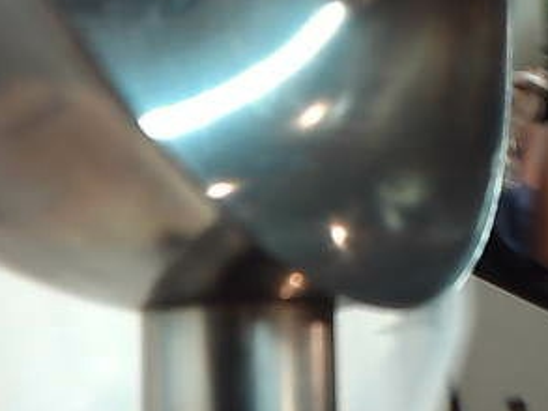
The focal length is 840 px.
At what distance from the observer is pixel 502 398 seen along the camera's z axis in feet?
13.28

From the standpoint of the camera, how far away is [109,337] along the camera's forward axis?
281 millimetres

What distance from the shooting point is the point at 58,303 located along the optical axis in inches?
10.20

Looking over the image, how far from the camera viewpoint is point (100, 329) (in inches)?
10.90

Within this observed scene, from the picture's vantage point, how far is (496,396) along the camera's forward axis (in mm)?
4060

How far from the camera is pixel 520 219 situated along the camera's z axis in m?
1.88

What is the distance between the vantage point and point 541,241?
1.85 m
